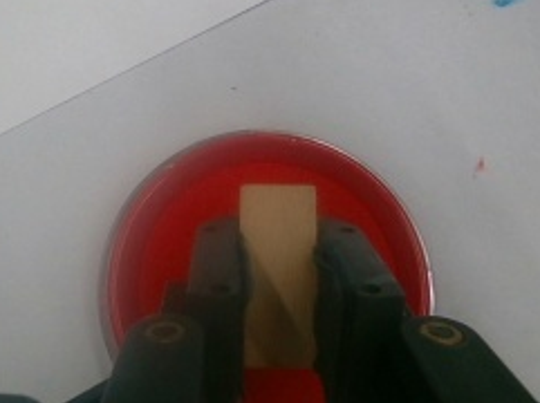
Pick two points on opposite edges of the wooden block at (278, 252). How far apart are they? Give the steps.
Real span ~ 3.4 cm
Edges: (278, 186), (278, 366)
Span in the image = 366 - 186 = 180 px
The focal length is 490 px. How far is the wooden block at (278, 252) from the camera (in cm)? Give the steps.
Depth = focal length * real span / span in the image = 490 * 3.4 / 180 = 9.3 cm
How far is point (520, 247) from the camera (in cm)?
13.4
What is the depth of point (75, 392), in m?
0.119
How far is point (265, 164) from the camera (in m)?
0.122
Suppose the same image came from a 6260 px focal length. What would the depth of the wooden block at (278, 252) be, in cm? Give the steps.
Depth = focal length * real span / span in the image = 6260 * 3.4 / 180 = 118.2 cm
